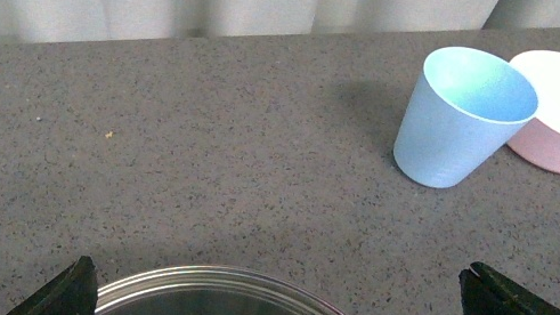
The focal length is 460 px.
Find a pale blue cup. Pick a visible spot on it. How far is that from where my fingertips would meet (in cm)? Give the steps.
Where the fingertips would meet: pixel (272, 276), depth ≈ 10.2 cm
Pale blue cup: pixel (445, 136), depth ≈ 29.8 cm
Forward = object depth - fingertip depth = 29.8 - 10.2 = 19.6 cm
Right of the fingertips ≈ 13.1 cm
Down from the fingertips ≈ -5.0 cm
Total distance = sqrt(forward^2 + right^2 + down^2) = sqrt(19.6^2 + 13.1^2 + (-5.0)^2) = 24.1 cm
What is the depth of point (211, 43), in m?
0.433
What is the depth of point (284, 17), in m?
0.443
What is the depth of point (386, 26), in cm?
49.6
